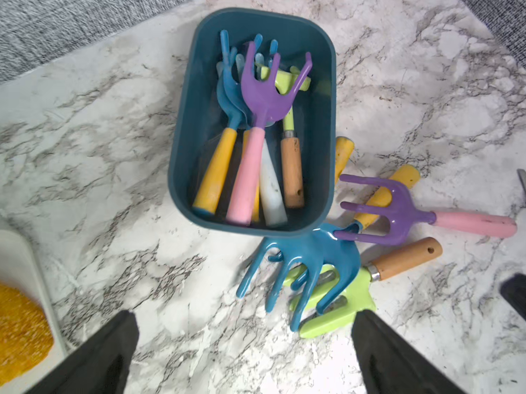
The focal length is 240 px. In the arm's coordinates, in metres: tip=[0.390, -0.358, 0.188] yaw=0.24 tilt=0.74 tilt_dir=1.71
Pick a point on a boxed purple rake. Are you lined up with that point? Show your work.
Boxed purple rake: pixel (263, 93)
Where the gripper would land if it went straight down: (227, 279)
Gap right in the image: about 0.034 m
Gap up in the image: about 0.183 m
Image right, in the arm's axes = (cos(yaw), sin(yaw)) = (cos(0.24), sin(0.24)) = (0.971, 0.238)
Image up, in the arm's axes = (-sin(yaw), cos(yaw)) = (-0.238, 0.971)
Move = gap right * image right + gap up * image up = 0.034 * (0.971, 0.238) + 0.183 * (-0.238, 0.971) = (-0.011, 0.186) m
Goal = tip + move = (0.390, -0.358) + (-0.011, 0.186) = (0.379, -0.172) m
Length of the move = sqrt((-0.011)^2 + 0.186^2) = 0.186 m
Lined up (within 0.02 m)? 0.186 >= 0.02, so no
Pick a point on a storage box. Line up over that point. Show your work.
Storage box: pixel (195, 100)
Where the gripper would land if it went straight down: (227, 279)
Gap right in the image: about -0.040 m
Gap up in the image: about 0.179 m
Image right, in the arm's axes = (cos(yaw), sin(yaw)) = (cos(0.24), sin(0.24)) = (0.971, 0.238)
Image up, in the arm's axes = (-sin(yaw), cos(yaw)) = (-0.238, 0.971)
Move = gap right * image right + gap up * image up = -0.040 * (0.971, 0.238) + 0.179 * (-0.238, 0.971) = (-0.081, 0.164) m
Goal = tip + move = (0.390, -0.358) + (-0.081, 0.164) = (0.309, -0.194) m
Length of the move = sqrt((-0.081)^2 + 0.164^2) = 0.183 m
Lined up already (within 0.02 m)? 0.183 >= 0.02, so no
